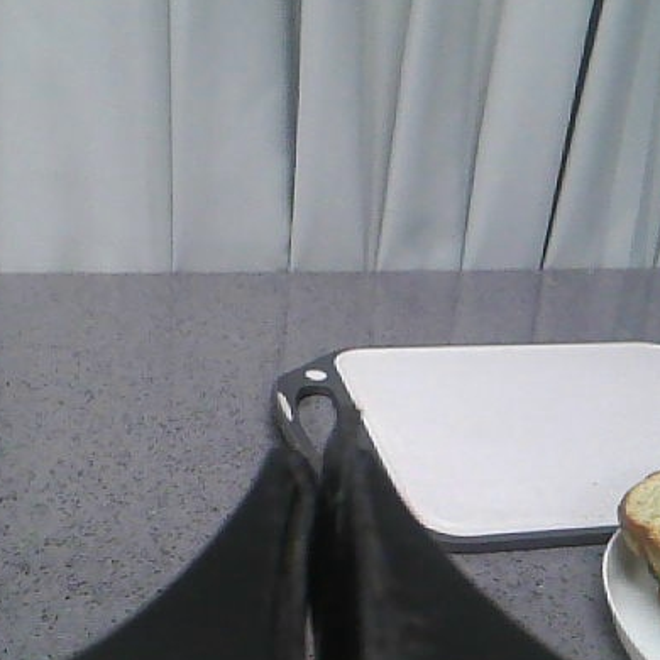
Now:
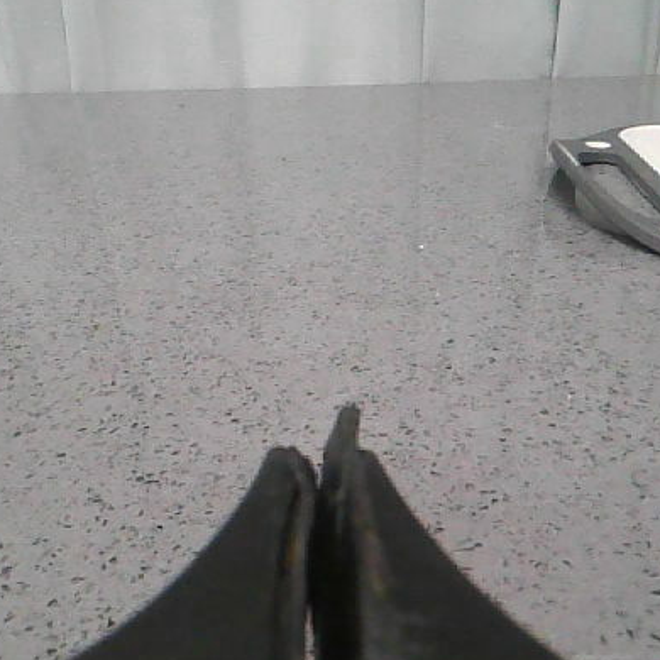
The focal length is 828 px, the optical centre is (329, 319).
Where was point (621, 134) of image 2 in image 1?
[337, 361]
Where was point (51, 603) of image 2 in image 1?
out of view
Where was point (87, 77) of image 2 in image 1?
out of view
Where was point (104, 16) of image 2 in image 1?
out of view
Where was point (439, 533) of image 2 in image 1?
out of view
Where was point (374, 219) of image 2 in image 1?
[111, 472]
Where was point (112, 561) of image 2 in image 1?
out of view
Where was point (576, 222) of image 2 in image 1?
hidden
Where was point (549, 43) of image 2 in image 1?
[286, 240]
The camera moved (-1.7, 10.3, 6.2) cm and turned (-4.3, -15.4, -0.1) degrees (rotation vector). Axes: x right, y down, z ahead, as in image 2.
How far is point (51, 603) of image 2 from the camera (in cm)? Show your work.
In image 1: out of view, so can't triangulate
Estimated depth ≈ 20.1 cm
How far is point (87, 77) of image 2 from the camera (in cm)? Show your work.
In image 1: out of view, so can't triangulate
Estimated depth ≈ 74.3 cm
